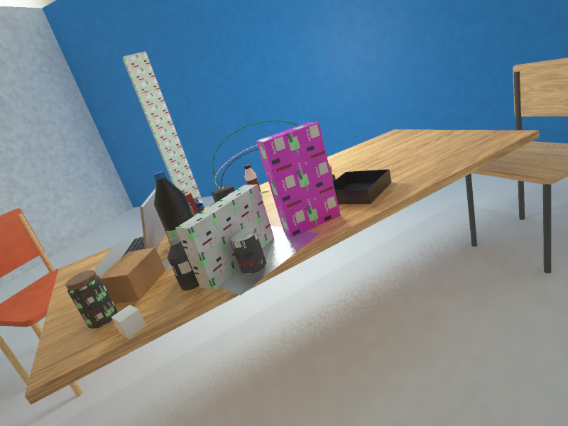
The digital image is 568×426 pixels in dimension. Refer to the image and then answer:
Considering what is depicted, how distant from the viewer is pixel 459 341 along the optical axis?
1399mm

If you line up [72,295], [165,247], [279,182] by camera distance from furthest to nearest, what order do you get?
[165,247] > [279,182] > [72,295]

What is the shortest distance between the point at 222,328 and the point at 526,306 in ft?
4.591

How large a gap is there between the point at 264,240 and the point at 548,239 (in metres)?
1.279

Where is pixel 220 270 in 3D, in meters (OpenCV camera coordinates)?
(-0.170, 0.155, 0.957)

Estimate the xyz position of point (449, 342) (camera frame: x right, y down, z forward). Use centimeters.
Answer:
(65.0, 50.8, 140.5)

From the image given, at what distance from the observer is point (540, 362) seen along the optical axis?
1.226 metres

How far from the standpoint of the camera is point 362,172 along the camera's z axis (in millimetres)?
1360

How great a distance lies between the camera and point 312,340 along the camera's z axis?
162.2 centimetres

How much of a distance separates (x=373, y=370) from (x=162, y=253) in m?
0.915

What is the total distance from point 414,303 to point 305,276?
0.668m

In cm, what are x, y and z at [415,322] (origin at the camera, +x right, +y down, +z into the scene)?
(57.0, 47.5, 155.1)

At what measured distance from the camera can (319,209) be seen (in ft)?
3.692

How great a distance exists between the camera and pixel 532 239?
73.32 inches

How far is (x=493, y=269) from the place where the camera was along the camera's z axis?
5.684 ft

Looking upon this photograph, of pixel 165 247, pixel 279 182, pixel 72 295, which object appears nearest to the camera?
pixel 72 295

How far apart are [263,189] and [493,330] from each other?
43.77 inches

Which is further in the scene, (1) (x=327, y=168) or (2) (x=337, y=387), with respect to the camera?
(2) (x=337, y=387)

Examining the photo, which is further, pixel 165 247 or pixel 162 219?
pixel 165 247

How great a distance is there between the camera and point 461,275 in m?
1.753

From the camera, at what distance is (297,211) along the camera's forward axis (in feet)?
3.595

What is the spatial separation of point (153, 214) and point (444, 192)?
7.169 feet
